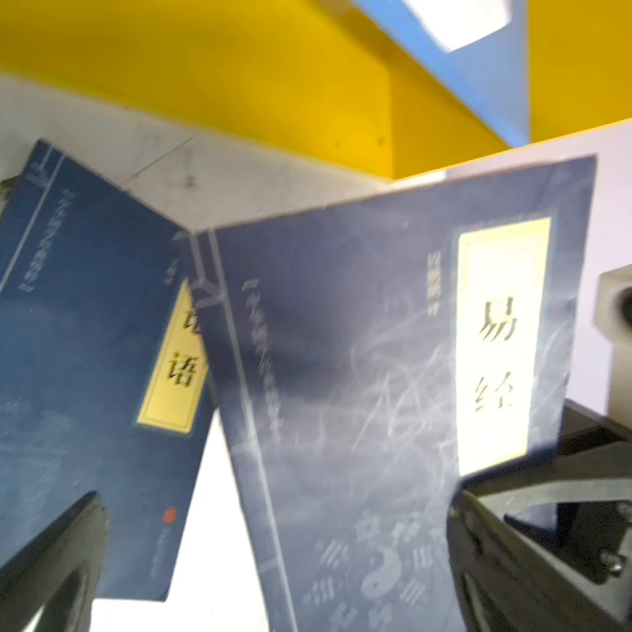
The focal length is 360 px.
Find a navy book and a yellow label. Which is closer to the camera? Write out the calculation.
Navy book: at (60, 402), depth ≈ 16.7 cm
Yellow label: at (502, 255), depth ≈ 11.5 cm
Depths: 11.5 < 16.7
Answer: yellow label
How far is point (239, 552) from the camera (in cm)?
26.3
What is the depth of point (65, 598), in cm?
7.7
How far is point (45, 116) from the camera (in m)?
0.175
